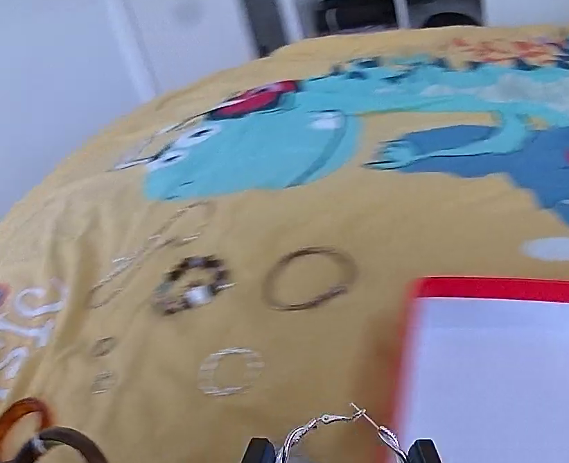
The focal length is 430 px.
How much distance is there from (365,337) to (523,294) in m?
0.104

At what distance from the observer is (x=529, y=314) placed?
0.220 m

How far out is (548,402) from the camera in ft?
0.612

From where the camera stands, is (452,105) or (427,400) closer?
(427,400)

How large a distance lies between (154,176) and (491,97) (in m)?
0.496

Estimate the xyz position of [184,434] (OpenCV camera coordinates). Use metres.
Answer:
(-0.067, 0.124, 0.245)

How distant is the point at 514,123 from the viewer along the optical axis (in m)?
0.463

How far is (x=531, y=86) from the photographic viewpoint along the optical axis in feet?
1.846

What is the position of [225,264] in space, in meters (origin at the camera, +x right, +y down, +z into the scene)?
(-0.053, 0.028, 0.381)

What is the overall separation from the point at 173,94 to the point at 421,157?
0.945m

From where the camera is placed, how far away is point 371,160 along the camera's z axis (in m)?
0.464

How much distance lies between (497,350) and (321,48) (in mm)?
989

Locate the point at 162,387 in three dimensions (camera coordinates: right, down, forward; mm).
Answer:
(-91, 107, 285)

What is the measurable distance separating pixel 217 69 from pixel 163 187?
1620 mm

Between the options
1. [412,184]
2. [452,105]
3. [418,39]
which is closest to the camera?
[412,184]

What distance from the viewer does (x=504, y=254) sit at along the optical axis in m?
0.288

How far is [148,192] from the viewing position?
0.580 m

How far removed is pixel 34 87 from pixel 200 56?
2.709ft

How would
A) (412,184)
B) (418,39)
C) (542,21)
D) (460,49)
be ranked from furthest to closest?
1. (542,21)
2. (418,39)
3. (460,49)
4. (412,184)

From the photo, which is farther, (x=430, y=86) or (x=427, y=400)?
(x=430, y=86)

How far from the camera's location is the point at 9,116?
1617mm

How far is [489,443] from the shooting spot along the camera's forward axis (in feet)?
0.590

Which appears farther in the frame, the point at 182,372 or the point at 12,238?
the point at 12,238
